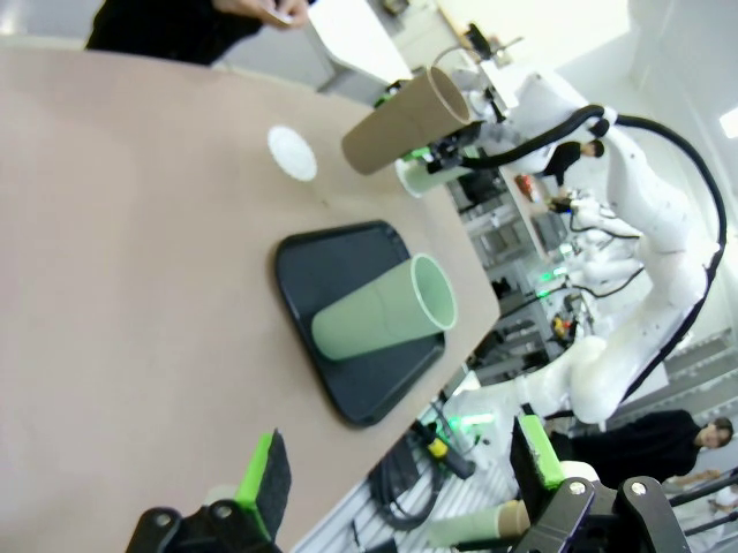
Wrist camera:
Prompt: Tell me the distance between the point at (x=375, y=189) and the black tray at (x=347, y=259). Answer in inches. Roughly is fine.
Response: Approx. 9 inches

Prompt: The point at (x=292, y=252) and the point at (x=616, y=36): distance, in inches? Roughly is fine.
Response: Approx. 150 inches

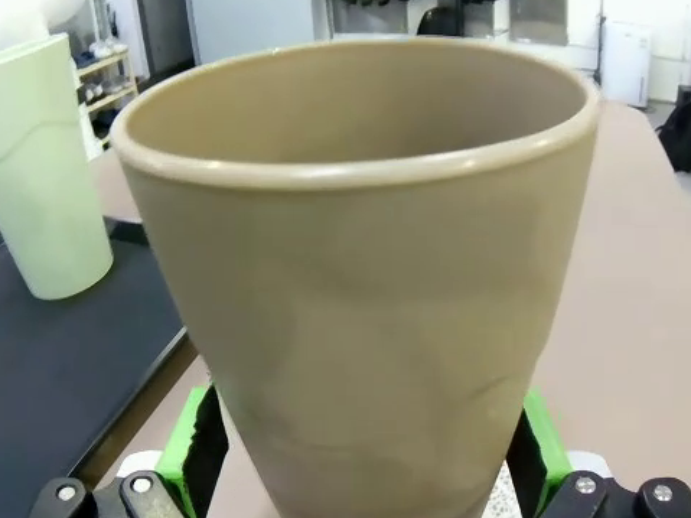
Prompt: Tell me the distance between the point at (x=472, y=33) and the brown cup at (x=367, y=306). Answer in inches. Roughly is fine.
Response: Approx. 154 inches

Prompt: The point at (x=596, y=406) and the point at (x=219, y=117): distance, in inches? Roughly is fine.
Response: Approx. 8 inches

